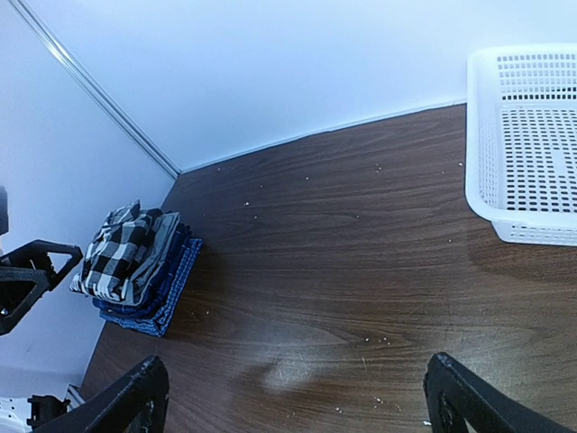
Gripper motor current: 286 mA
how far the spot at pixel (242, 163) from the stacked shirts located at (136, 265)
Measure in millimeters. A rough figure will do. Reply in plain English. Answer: Close to 361 millimetres.
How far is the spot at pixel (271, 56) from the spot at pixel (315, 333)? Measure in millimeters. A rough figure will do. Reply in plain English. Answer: 509 millimetres or so.
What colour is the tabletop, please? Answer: The tabletop is dark brown.
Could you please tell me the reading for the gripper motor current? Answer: 286 mA
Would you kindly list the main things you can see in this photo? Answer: I can see a stack of folded cloth, a white plastic basket, a brown wood-grain surface, pale walls and some black gripper parts.
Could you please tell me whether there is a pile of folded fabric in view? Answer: Yes, there is a pile of folded fabric on the left side.
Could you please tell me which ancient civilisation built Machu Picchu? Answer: Machu Picchu was built by the Inca civilisation.
